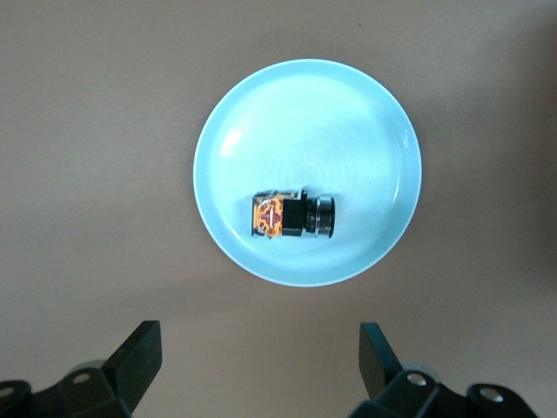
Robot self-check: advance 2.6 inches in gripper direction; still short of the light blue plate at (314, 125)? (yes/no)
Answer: yes
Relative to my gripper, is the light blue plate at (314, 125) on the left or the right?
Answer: right
